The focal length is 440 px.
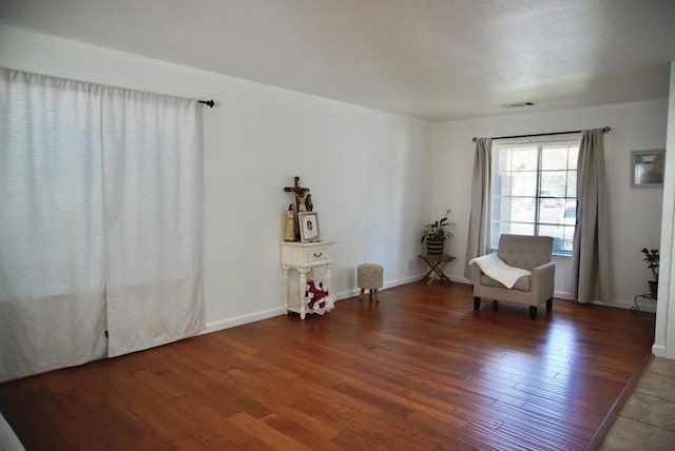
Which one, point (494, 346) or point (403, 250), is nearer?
point (494, 346)

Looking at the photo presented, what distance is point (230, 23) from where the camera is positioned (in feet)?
9.49

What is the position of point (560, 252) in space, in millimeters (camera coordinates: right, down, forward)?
(2974, 359, 5918)

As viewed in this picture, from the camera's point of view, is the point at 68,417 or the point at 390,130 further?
the point at 390,130

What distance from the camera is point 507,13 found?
8.75ft

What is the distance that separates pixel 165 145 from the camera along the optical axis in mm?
3777

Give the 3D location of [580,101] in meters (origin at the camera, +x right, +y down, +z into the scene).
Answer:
(2.89, -1.48, 5.29)

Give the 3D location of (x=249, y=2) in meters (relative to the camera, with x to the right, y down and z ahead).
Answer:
(-0.51, -1.28, 2.56)

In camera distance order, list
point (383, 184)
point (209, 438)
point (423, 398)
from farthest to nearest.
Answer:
point (383, 184) → point (423, 398) → point (209, 438)

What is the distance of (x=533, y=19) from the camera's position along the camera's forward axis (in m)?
2.76

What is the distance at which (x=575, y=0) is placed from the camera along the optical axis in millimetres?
2475

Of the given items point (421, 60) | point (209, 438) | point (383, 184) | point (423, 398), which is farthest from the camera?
point (383, 184)

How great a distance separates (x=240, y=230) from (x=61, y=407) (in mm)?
2141

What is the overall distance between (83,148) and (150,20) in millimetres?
1108

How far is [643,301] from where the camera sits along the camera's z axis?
17.5ft

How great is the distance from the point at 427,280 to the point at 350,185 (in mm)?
2224

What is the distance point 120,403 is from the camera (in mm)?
2803

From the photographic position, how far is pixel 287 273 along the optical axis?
15.9 feet

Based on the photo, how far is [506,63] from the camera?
3717 millimetres

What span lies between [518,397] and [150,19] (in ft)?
11.4

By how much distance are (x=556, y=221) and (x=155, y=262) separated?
5.02 meters

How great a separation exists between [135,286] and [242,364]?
111cm

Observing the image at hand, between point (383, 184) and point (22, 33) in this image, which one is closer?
point (22, 33)
